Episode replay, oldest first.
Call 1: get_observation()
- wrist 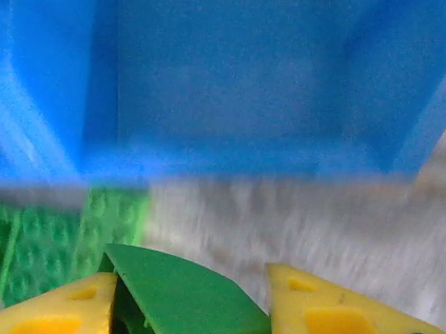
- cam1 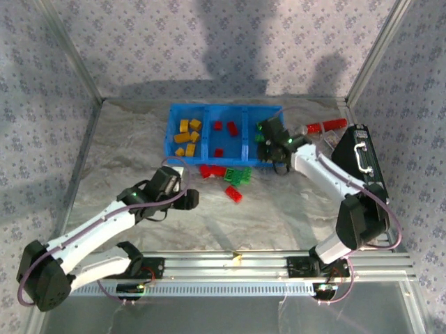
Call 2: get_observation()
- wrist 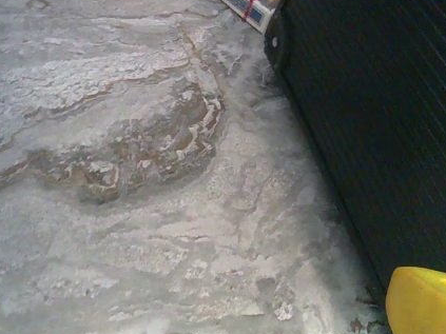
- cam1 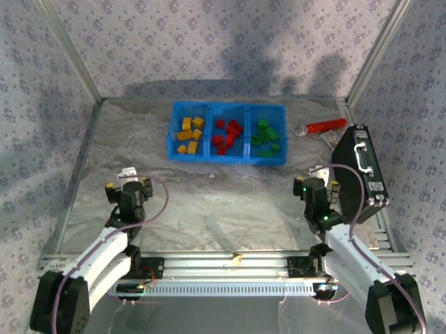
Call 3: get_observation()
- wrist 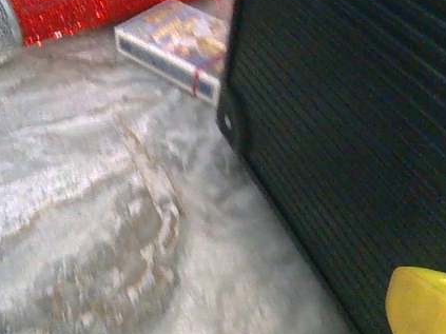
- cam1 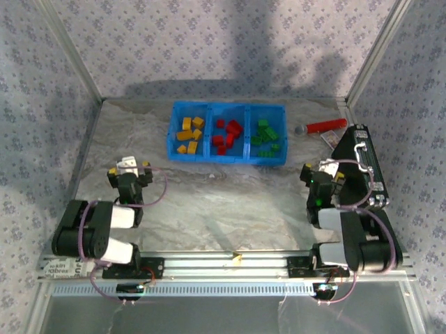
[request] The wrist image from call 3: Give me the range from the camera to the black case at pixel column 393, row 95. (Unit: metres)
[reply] 0.112 meters
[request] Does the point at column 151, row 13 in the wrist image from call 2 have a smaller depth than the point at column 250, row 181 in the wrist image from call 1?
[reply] no
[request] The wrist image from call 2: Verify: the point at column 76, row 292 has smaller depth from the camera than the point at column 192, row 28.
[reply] yes
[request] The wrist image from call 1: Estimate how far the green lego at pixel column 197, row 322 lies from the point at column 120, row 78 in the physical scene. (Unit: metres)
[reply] 0.181 meters
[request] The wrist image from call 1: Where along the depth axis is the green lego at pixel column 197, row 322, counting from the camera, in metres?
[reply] 0.077 meters
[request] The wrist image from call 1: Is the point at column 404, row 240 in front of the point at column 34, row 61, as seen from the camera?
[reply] no
